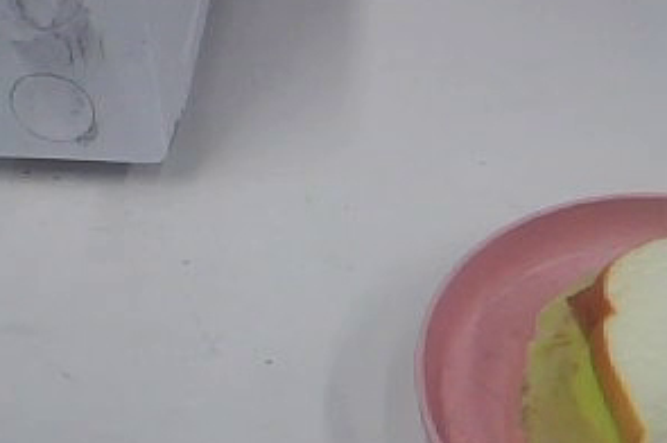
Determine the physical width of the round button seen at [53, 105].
1.4 inches.

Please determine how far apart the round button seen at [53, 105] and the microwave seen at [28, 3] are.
2.4 inches.

